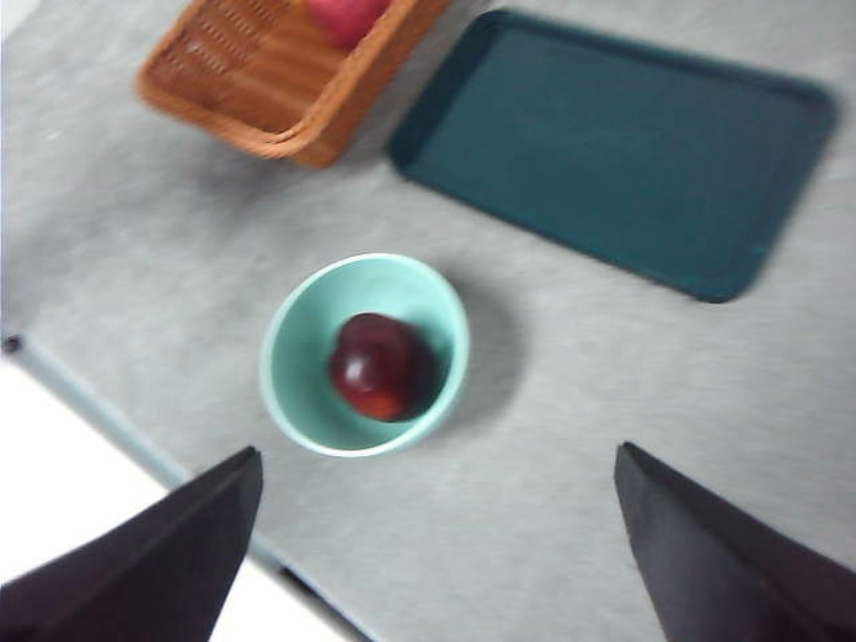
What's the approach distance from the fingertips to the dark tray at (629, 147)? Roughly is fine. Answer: About 12 in.
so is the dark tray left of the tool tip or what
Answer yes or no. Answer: No.
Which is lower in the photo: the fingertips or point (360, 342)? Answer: The fingertips.
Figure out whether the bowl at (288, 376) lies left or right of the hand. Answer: Left.
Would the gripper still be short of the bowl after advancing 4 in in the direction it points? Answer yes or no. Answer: Yes.
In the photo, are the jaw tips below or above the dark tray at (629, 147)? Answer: Below.
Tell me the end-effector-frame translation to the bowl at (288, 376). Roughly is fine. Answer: Left 3 in, down 3 in, forward 8 in.
